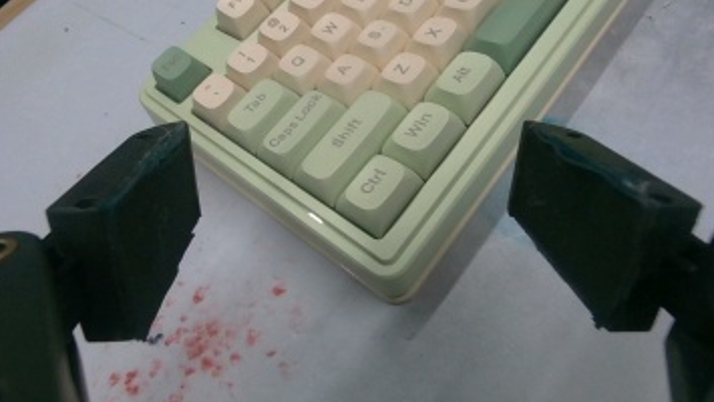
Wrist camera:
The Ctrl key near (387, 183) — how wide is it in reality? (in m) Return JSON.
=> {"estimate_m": 0.022}
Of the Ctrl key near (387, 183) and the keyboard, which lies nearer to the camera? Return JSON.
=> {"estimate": "Ctrl key"}
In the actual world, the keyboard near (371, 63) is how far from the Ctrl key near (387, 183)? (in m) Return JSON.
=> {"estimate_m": 0.052}
